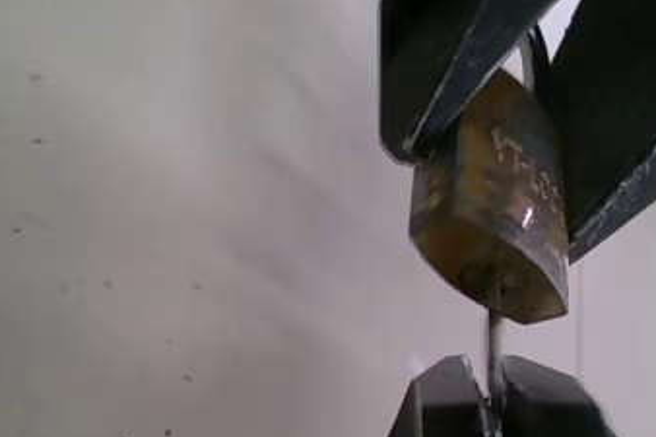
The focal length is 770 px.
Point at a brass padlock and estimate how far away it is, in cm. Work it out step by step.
Pixel: (490, 195)
Edge pixels: (474, 98), (496, 311)
Size in pixels = √((496 - 474)² + (311 - 98)²) = 214 px
Physical size ≈ 2.5 cm
Depth = focal length × physical size / size in pixels = 770 × 2.5 / 214 = 9.0 cm
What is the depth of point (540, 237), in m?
0.086
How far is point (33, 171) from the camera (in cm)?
11.9
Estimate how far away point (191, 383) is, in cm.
13.6
